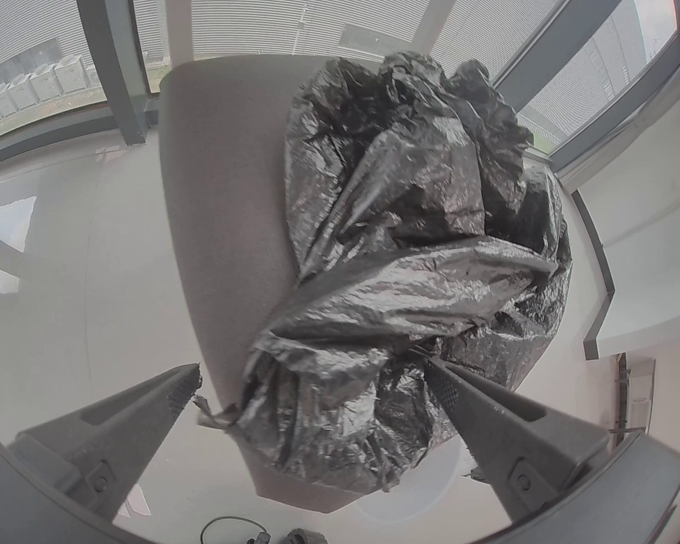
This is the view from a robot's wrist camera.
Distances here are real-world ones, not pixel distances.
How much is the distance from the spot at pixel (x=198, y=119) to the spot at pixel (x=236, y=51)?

approximately 26.6 inches

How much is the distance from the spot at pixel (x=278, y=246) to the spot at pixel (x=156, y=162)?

approximately 27.1 inches

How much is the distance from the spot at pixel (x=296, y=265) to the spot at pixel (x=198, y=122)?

approximately 4.7 inches

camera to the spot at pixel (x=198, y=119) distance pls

approximately 4.8 inches

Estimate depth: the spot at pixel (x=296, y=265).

approximately 4.6 inches

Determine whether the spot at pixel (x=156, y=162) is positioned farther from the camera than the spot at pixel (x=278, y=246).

yes

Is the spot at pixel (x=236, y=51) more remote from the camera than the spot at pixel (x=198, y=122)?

yes

